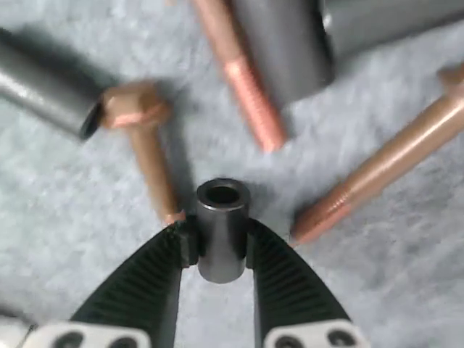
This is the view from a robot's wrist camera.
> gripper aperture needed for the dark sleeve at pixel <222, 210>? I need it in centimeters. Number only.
1.6
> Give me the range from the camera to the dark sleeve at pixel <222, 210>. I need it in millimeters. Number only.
100
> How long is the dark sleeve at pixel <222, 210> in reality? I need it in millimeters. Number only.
40
